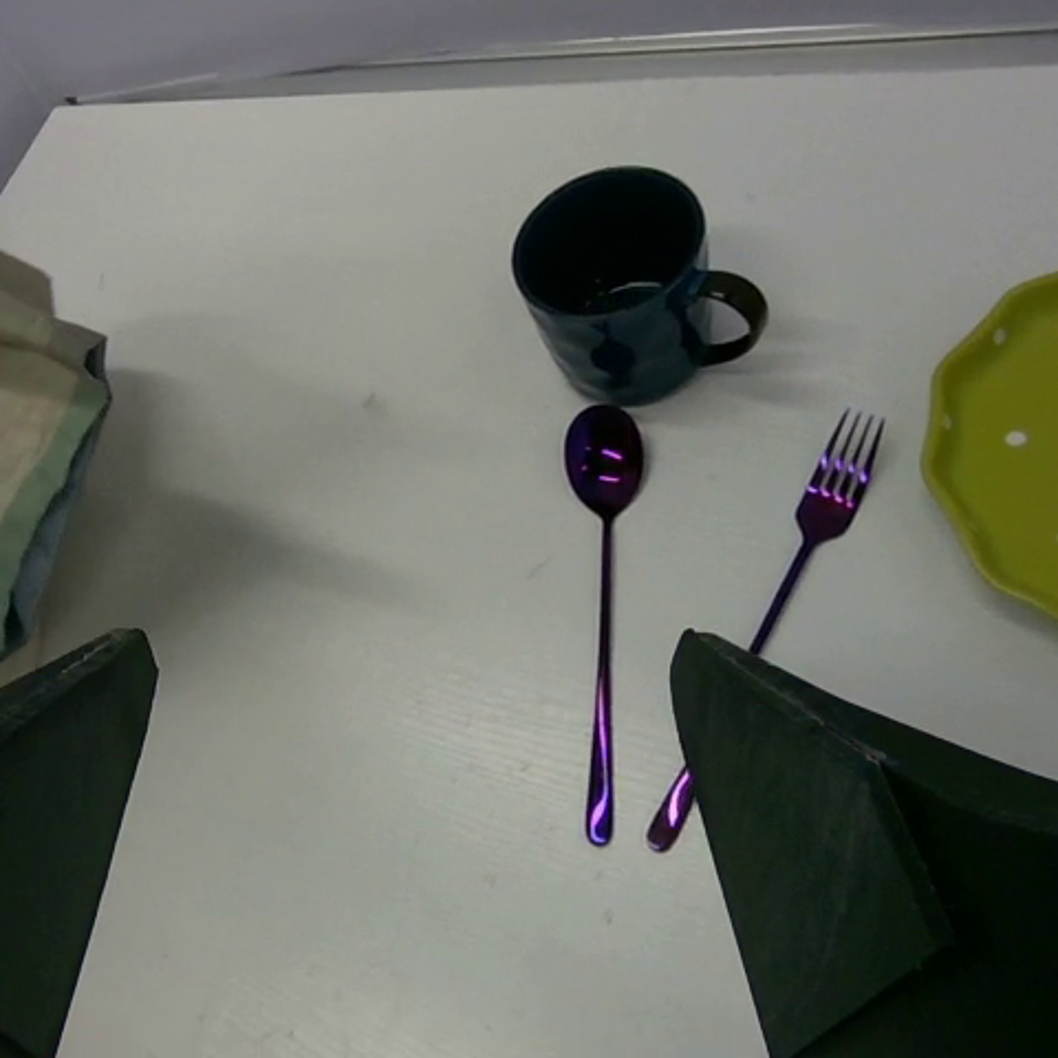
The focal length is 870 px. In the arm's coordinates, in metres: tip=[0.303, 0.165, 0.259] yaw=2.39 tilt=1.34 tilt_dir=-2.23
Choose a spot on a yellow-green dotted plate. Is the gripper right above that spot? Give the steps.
Yellow-green dotted plate: pixel (1023, 419)
Spot straight below the gripper: (641, 836)
Gap right in the picture ≈ 0.182 m
Gap up in the picture ≈ 0.159 m
Picture right, in the arm's axes = (cos(yaw), sin(yaw)) = (cos(2.39), sin(2.39)) = (-0.731, 0.683)
Picture up, in the arm's axes = (-sin(yaw), cos(yaw)) = (-0.683, -0.731)
Move = gap right × picture right + gap up × picture up = 0.182 × (-0.731, 0.683) + 0.159 × (-0.683, -0.731) = (-0.242, 0.008) m
Goal = tip + move = (0.303, 0.165) + (-0.242, 0.008) = (0.061, 0.173) m
Length of the move = √((-0.242)² + 0.008²) = 0.242 m
Lined up (within 0.02 m)? 0.242 ≥ 0.02, so no
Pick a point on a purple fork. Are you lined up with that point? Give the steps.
Purple fork: pixel (834, 497)
Spot straight below the gripper: (641, 836)
Gap right in the picture ≈ 0.102 m
Gap up in the picture ≈ 0.139 m
Picture right, in the arm's axes = (cos(yaw), sin(yaw)) = (cos(2.39), sin(2.39)) = (-0.731, 0.683)
Picture up, in the arm's axes = (-sin(yaw), cos(yaw)) = (-0.683, -0.731)
Move = gap right × picture right + gap up × picture up = 0.102 × (-0.731, 0.683) + 0.139 × (-0.683, -0.731) = (-0.169, -0.032) m
Goal = tip + move = (0.303, 0.165) + (-0.169, -0.032) = (0.134, 0.133) m
Length of the move = √((-0.169)² + (-0.032)²) = 0.172 m
Lined up (within 0.02 m)? 0.172 ≥ 0.02, so no
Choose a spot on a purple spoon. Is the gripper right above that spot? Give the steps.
Purple spoon: pixel (602, 439)
Spot straight below the gripper: (641, 836)
Gap right in the picture ≈ 0.006 m (as if seen from straight overhead; perspective puts the point's pixel left of the landing spot)
Gap up in the picture ≈ 0.182 m
Picture right, in the arm's axes = (cos(yaw), sin(yaw)) = (cos(2.39), sin(2.39)) = (-0.731, 0.683)
Picture up, in the arm's axes = (-sin(yaw), cos(yaw)) = (-0.683, -0.731)
Move = gap right × picture right + gap up × picture up = 0.006 × (-0.731, 0.683) + 0.182 × (-0.683, -0.731) = (-0.129, -0.129) m
Goal = tip + move = (0.303, 0.165) + (-0.129, -0.129) = (0.174, 0.036) m
Length of the move = √((-0.129)² + (-0.129)²) = 0.182 m
Lined up (within 0.02 m)? 0.182 ≥ 0.02, so no
